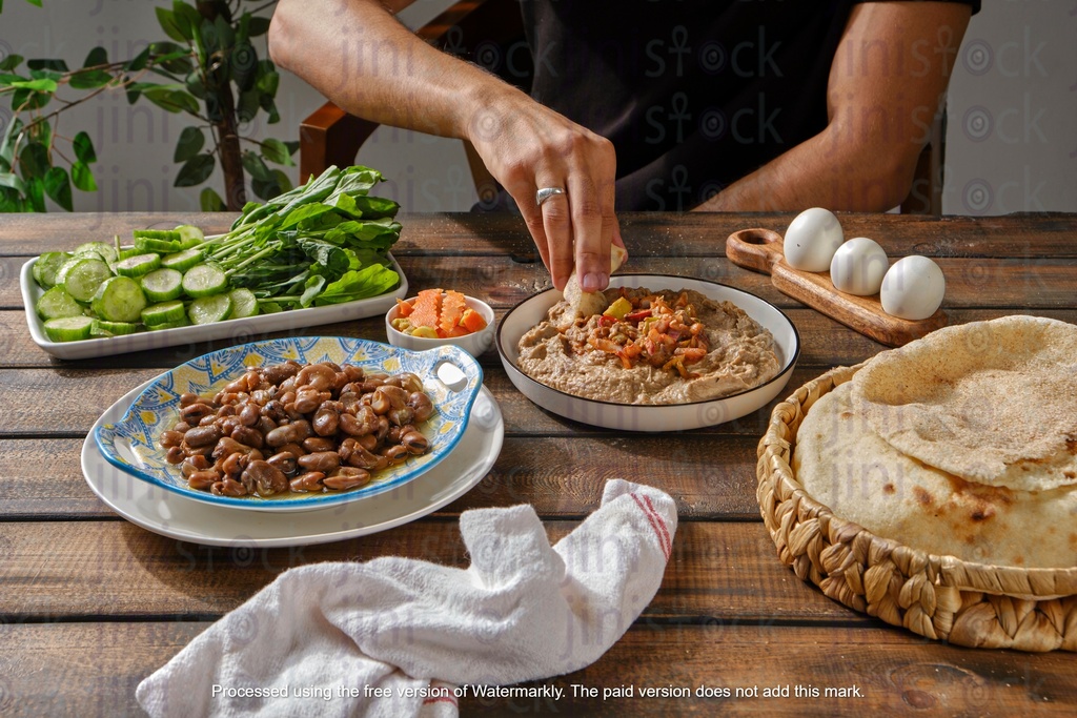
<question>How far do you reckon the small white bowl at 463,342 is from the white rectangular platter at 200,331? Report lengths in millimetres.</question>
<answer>220 millimetres</answer>
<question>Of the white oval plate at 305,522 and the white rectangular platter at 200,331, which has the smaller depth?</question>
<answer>the white oval plate</answer>
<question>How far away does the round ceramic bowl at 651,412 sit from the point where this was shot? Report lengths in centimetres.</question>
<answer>105.7 centimetres</answer>
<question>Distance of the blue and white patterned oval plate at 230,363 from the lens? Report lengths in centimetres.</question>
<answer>111.3 centimetres</answer>
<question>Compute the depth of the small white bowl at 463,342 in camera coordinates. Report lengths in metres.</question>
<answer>1.172 metres</answer>
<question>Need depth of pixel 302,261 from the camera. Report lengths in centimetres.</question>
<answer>130.1 centimetres</answer>
